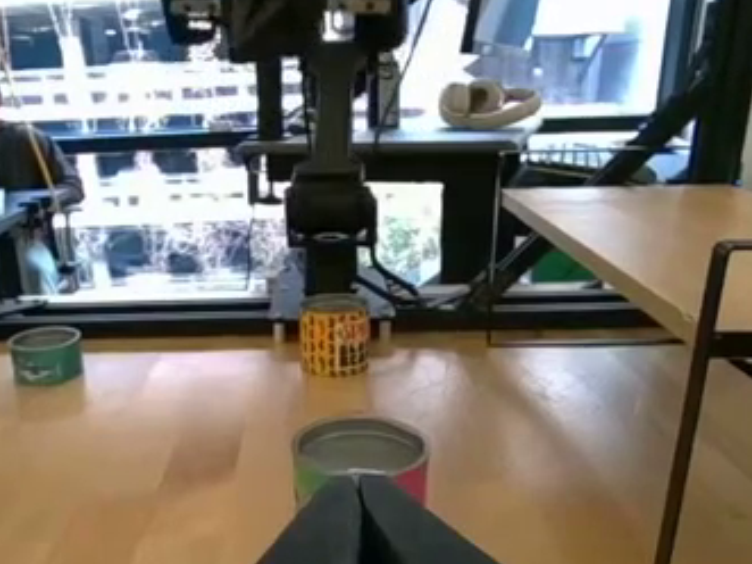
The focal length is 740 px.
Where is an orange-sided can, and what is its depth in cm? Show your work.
Location: (332, 312)
Opposite edges: (335, 294), (335, 376)
Size in the image = 376 - 294 = 82 px
Actual size ~ 7.2 cm
Distance = focal length * actual size / size in the image = 740 * 7.2 / 82 = 65.0 cm
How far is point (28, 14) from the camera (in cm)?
300.0
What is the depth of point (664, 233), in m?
0.466
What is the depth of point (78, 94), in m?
3.100
